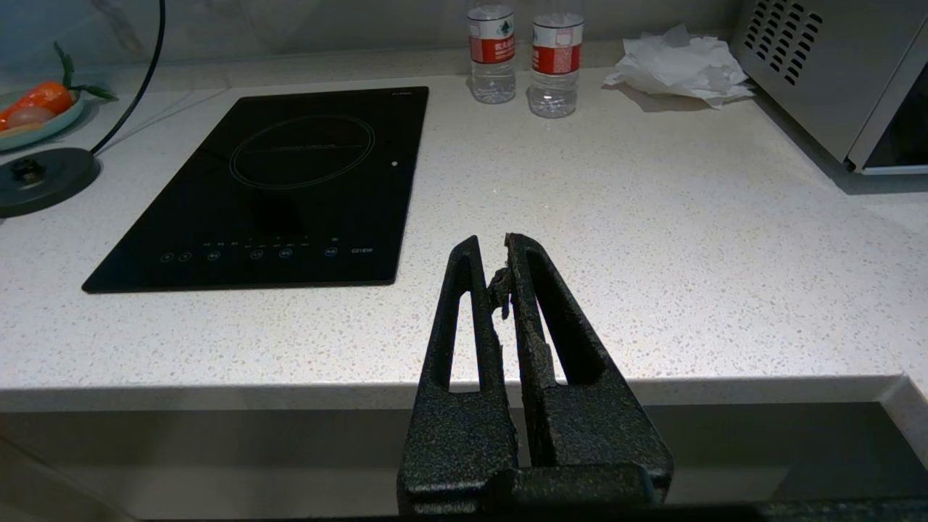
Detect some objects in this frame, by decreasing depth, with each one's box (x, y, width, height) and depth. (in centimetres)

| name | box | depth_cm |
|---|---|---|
| orange carrot | [0, 80, 73, 50] | 72.5 |
| light blue plate | [0, 91, 86, 60] | 70.2 |
| crumpled white plastic bag | [605, 24, 148, 85] | 68.0 |
| clear plastic water bottle | [468, 0, 47, 104] | 62.6 |
| clear plastic water bottle | [529, 0, 55, 118] | 57.8 |
| black induction cooktop | [83, 87, 345, 206] | 55.5 |
| silver microwave oven | [731, 0, 197, 175] | 48.3 |

